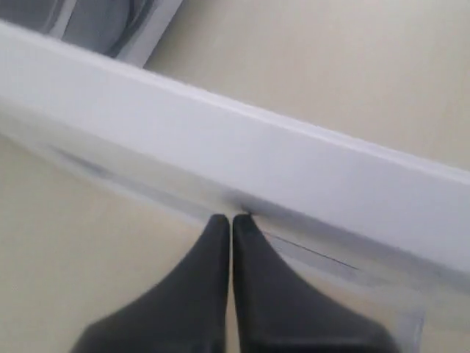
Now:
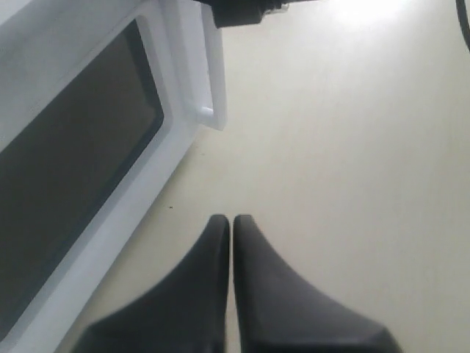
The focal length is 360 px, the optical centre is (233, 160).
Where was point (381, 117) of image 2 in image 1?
out of view
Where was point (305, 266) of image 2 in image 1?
[340, 71]
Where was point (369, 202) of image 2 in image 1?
[407, 15]
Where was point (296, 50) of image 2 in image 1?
out of view
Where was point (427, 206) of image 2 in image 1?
[463, 16]
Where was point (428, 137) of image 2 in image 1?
out of view
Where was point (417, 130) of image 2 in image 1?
out of view
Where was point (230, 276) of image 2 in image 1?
on the gripper
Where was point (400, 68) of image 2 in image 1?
out of view
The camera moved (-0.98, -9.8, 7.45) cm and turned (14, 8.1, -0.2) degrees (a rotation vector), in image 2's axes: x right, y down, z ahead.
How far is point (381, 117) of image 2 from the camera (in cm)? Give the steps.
In image 1: out of view, so can't triangulate
Depth by eye ≈ 44.4 cm
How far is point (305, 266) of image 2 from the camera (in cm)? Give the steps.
In image 1: (340, 71)
Lens distortion: small
Corrected for the turn = (340, 71) rotated by (-14, -8.1, 0.2) degrees = (284, 162)
Disparity in y = 162 - 266 = -104 px
Pixels from centre = 162 - 160 = 2 px
Depth = (focal length · move down - pixels from centre · move ahead) / disparity = (360 · (-9.8) - 2 · 7.45) / (-104) = (-3528 - 14.9) / (-104) = -3542.9 / (-104) = 34.1 cm
